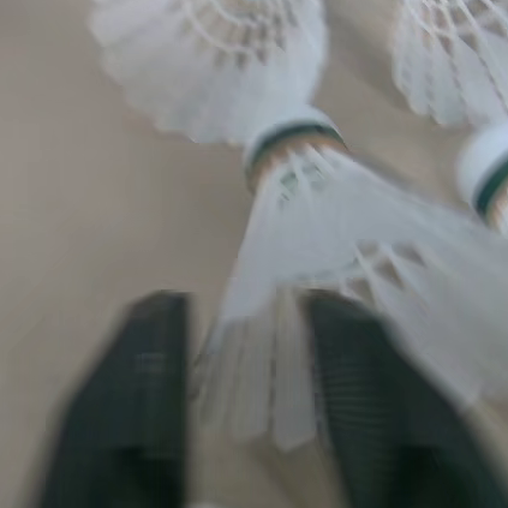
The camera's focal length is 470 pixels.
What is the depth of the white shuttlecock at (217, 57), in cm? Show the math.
True size: about 6.9 cm
Edge pixels: (103, 57), (326, 57)
Apparent size = 326 - 103 = 223 px
Distance from the camera = focal length * true size / apparent size = 470 * 6.9 / 223 = 14.5 cm
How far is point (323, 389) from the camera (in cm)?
7.3
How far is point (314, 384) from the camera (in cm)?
7.9
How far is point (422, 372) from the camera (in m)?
0.070
